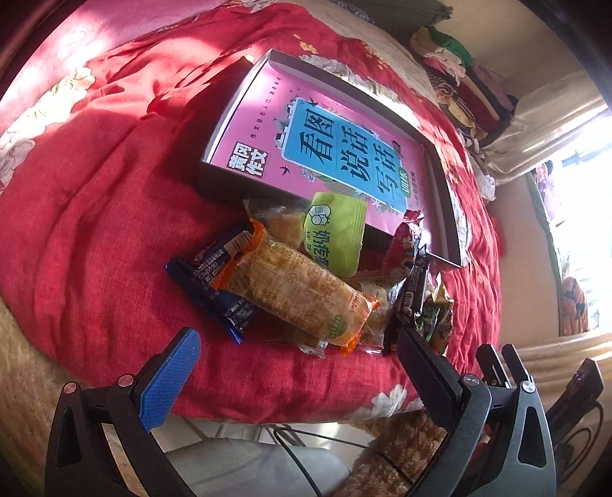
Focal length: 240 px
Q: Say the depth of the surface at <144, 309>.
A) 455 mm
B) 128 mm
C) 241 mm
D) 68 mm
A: B
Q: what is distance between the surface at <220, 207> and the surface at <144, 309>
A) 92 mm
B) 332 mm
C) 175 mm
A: A
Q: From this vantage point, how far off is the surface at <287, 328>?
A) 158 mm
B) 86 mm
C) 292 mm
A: A
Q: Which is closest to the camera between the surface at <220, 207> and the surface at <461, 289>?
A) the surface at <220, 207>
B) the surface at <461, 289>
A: A
